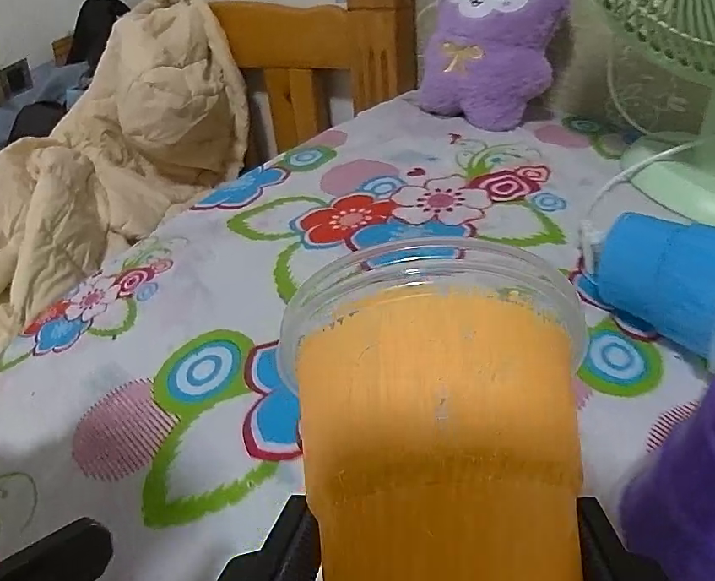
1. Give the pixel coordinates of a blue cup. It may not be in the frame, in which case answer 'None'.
x=679, y=284
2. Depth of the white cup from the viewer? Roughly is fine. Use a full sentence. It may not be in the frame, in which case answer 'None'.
None
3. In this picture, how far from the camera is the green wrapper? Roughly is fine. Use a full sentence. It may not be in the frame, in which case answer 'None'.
None
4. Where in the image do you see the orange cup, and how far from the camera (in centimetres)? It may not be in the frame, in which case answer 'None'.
x=441, y=464, 8 cm
